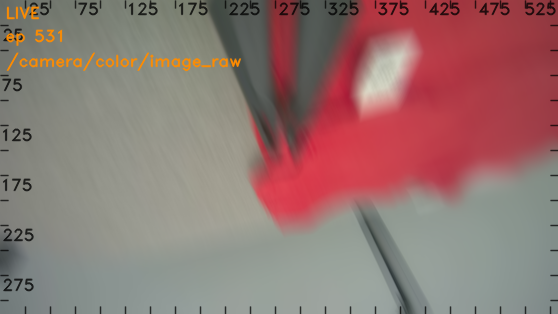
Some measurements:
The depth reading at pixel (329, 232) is 56 cm.
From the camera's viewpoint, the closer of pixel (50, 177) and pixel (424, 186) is pixel (50, 177).
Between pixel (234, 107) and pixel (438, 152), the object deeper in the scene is pixel (438, 152).
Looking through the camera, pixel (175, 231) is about 25 cm away.
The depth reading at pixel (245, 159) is 17 cm.
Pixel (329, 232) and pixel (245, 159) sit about 46 cm from each other.
